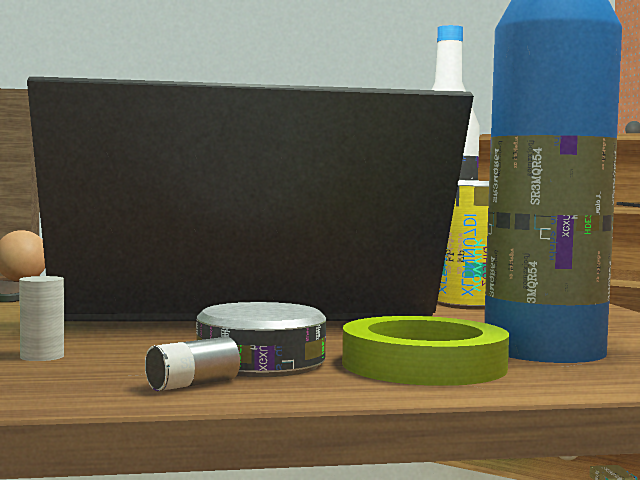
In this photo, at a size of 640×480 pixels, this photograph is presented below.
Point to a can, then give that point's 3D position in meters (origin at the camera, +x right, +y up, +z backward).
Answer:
[268,336], at (-0.031, -0.059, -0.522)

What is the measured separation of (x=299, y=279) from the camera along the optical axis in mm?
710

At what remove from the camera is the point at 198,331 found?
21.55 inches

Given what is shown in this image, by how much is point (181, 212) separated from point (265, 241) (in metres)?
0.07

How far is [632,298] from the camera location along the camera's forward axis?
7.026 ft

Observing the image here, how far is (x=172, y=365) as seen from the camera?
48.1 centimetres

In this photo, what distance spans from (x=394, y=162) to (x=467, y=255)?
0.18m

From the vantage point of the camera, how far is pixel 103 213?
2.160 ft

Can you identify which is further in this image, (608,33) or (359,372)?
(608,33)

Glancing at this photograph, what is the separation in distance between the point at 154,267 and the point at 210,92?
156 millimetres

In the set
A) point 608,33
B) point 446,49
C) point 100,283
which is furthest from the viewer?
point 446,49

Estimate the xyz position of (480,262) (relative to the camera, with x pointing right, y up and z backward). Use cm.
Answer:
(15.1, -2.1, -80.5)

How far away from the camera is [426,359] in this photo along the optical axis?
0.51m

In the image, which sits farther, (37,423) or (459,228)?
(459,228)

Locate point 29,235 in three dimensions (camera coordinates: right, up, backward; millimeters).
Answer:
(-316, 5, -930)

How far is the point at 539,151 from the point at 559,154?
0.044 feet

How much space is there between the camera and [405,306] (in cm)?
73.7

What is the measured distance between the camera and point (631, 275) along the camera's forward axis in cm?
202.7

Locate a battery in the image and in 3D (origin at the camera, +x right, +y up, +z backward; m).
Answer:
(191,363), at (-0.074, -0.071, -0.489)
